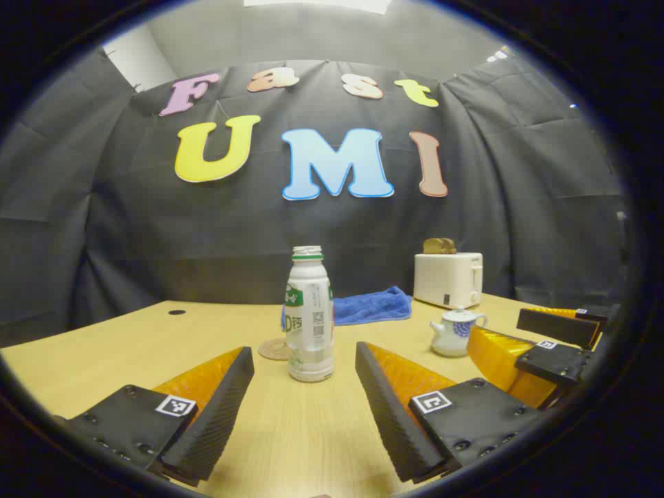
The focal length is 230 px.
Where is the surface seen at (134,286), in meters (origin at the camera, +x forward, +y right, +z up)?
(0.577, -0.755, -0.166)

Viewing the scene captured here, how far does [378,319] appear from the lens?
0.533 meters

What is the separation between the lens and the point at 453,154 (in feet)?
2.715

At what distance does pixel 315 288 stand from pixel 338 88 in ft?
3.287

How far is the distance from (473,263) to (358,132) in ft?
2.132

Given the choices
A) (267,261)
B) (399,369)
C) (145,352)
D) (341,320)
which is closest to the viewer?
(399,369)

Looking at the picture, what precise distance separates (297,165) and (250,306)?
0.559 metres

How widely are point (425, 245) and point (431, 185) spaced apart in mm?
291

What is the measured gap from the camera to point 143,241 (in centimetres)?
57.0

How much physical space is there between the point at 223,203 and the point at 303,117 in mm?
485

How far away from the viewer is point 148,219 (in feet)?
1.882

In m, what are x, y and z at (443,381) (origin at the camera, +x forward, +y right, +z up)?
(0.086, 0.065, -0.079)

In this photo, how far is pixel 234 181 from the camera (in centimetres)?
63.8

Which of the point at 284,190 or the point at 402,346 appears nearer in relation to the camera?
the point at 402,346

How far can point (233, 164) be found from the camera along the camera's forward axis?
0.640 meters

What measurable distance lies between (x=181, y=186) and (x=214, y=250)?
0.300 metres

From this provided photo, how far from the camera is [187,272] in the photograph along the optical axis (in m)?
0.612

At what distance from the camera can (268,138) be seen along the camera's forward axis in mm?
666

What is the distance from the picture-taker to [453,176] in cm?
81.5

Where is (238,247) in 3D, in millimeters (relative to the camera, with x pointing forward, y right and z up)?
(635, -288, 7)

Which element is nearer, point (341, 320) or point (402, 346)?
point (402, 346)

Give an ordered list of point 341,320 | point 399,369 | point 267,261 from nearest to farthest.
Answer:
point 399,369 < point 341,320 < point 267,261
